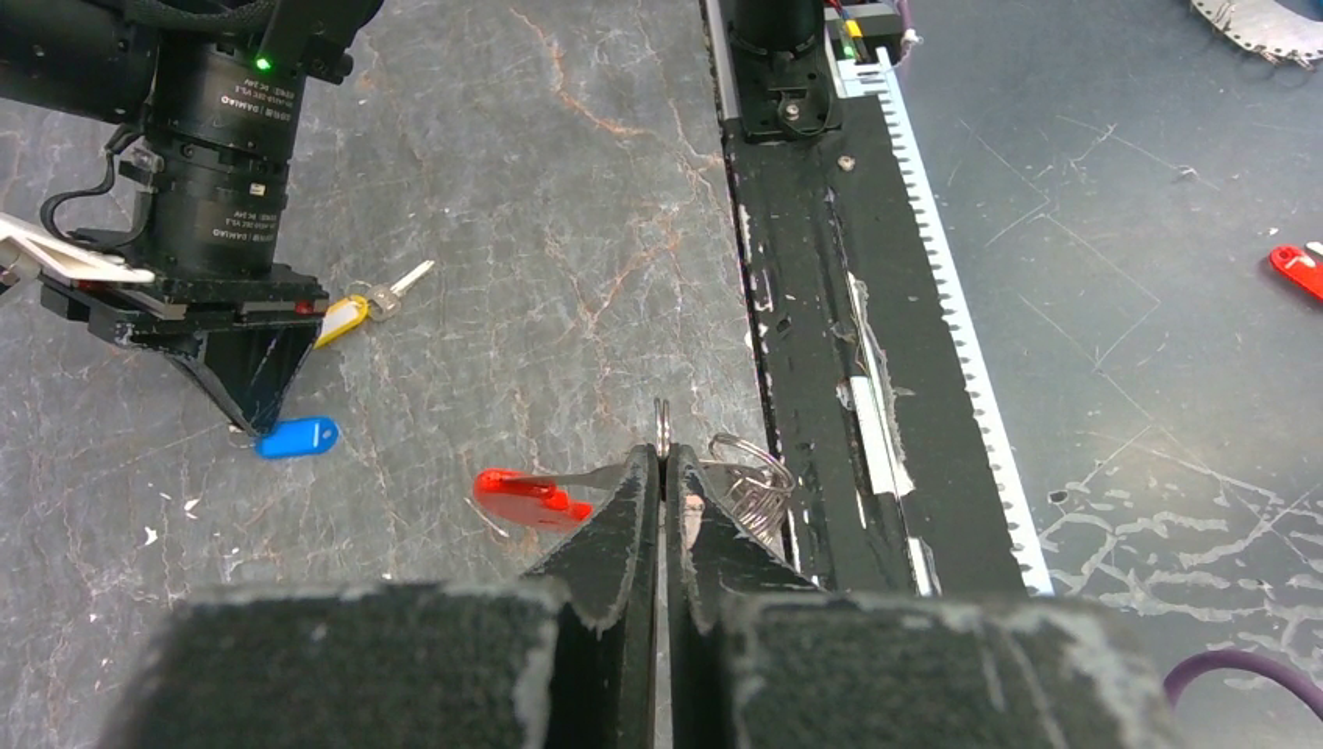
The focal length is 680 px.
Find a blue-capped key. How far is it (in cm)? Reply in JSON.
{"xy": [305, 436], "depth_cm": 38.4}
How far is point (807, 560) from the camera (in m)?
0.351
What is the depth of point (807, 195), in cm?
44.8
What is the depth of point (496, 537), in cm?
36.4
